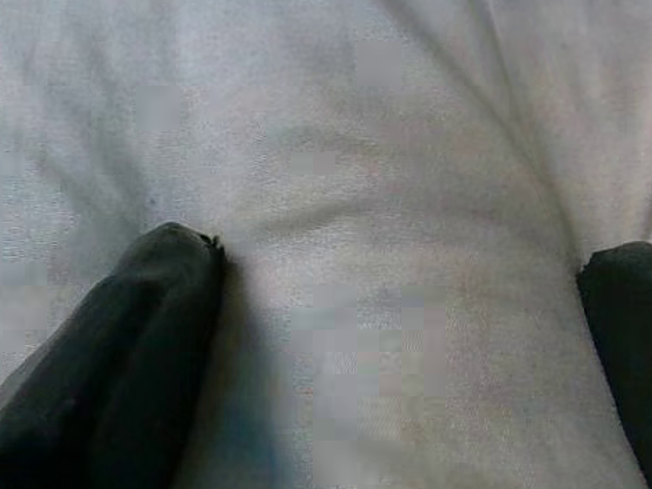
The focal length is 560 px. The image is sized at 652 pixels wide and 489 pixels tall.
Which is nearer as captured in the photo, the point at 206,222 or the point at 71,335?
the point at 71,335

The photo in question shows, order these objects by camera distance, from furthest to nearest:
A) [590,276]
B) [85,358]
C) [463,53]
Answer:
[463,53] → [590,276] → [85,358]

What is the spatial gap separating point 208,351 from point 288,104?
45mm

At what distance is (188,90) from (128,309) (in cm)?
5.4

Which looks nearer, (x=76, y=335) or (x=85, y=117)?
(x=76, y=335)

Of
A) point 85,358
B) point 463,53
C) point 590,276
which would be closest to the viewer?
point 85,358

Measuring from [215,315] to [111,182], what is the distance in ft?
0.107

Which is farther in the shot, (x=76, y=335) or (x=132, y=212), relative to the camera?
(x=132, y=212)

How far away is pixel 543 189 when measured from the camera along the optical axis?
0.102 meters

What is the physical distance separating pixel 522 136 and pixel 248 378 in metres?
0.067

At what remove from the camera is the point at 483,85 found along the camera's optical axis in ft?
0.353

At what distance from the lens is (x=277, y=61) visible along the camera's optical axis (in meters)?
0.106

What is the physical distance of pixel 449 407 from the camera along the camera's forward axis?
7.5 cm

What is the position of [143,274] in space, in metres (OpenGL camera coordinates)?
(-0.023, -0.004, -0.075)

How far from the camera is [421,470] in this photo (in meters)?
0.071

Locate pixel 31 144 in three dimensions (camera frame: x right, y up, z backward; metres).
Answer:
(-0.050, 0.017, -0.098)

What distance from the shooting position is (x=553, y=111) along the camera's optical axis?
10.8 cm

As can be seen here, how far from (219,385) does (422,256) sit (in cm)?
3.6

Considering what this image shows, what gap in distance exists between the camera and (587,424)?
78 mm

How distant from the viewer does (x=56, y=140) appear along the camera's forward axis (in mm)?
100

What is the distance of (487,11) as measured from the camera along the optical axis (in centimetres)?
11.3

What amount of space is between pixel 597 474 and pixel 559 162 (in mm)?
56

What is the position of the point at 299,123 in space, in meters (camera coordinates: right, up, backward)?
(-0.005, 0.021, -0.100)
